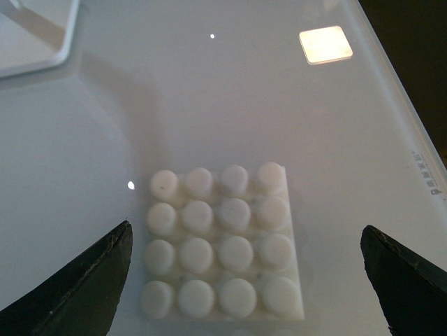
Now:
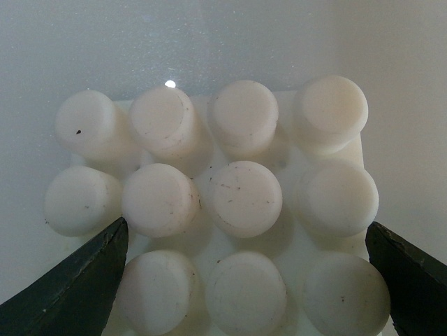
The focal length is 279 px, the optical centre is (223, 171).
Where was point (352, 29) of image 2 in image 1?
[104, 178]
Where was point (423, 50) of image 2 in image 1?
[135, 181]
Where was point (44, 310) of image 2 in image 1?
on the gripper
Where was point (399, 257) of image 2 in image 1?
on the gripper
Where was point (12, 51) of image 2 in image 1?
out of view
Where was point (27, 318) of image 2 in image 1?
on the gripper
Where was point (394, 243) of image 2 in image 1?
on the gripper
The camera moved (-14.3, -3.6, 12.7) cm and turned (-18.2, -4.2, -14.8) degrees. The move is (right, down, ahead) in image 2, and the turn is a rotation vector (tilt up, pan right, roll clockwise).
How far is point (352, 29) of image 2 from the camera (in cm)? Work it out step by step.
Same point in image 1: (104, 178)
Lens distortion: small
With the camera's turn undone = (104, 178) rotated by (18.2, 4.2, 14.8) degrees = (135, 59)
Parallax in x = 135 - 352 = -217 px
Pixels from centre = 135 - 223 = -88 px
Depth = (focal length * move right - pixels from centre * move ahead) / parallax = (279 * (-14.3) - (-88) * 12.7) / (-217) = (-3989.7 - (-1117.6)) / (-217) = -2872.1 / (-217) = 13.2 cm
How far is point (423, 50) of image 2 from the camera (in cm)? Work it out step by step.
Same point in image 1: (135, 181)
Lens distortion: small
With the camera's turn undone = (135, 181) rotated by (18.2, 4.2, 14.8) degrees = (165, 70)
Parallax in x = 165 - 423 = -258 px
Pixels from centre = 165 - 223 = -58 px
Depth = (focal length * move right - pixels from centre * move ahead) / parallax = (279 * (-14.3) - (-58) * 12.7) / (-258) = (-3989.7 - (-736.6)) / (-258) = -3253.1 / (-258) = 12.6 cm
